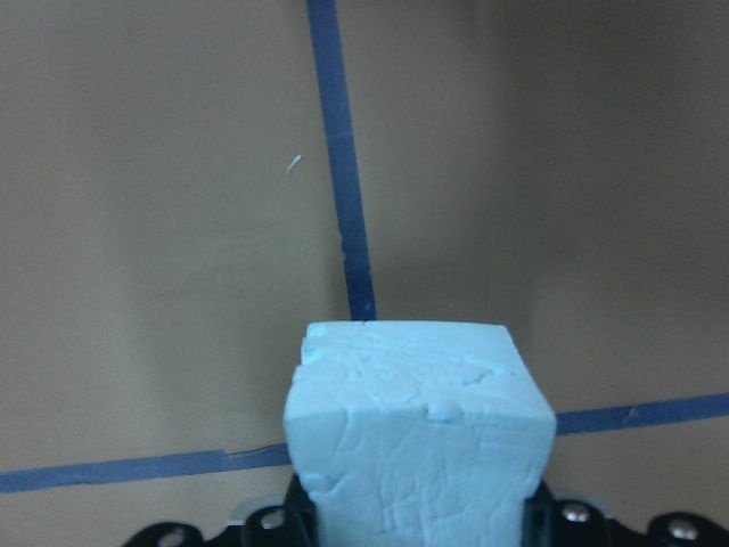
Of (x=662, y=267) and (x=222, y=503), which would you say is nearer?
(x=662, y=267)

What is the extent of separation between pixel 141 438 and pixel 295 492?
4.84 inches

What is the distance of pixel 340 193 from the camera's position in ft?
0.641

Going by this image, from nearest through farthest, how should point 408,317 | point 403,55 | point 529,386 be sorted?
point 529,386 → point 403,55 → point 408,317

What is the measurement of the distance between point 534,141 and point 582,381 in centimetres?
9.5

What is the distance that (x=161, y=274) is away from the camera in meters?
0.203

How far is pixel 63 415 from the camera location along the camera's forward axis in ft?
0.711

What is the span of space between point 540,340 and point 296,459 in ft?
0.394

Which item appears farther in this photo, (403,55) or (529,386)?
(403,55)

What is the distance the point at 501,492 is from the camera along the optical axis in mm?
122

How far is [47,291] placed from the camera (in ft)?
0.675

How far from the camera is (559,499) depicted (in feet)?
0.386

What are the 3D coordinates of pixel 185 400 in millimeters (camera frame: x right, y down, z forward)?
(-74, 51, 214)

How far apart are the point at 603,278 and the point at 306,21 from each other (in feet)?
0.467

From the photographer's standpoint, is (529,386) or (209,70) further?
(209,70)

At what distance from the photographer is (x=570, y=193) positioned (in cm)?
19.3

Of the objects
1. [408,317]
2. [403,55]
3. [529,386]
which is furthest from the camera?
[408,317]

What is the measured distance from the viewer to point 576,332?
204mm

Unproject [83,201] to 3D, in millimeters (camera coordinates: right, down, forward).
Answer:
(-107, -28, 198)

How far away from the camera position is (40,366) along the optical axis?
21.3cm

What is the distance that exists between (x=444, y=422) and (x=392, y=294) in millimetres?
89

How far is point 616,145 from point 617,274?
0.047m

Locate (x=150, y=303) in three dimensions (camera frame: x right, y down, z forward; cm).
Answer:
(-8.4, 1.1, 20.6)
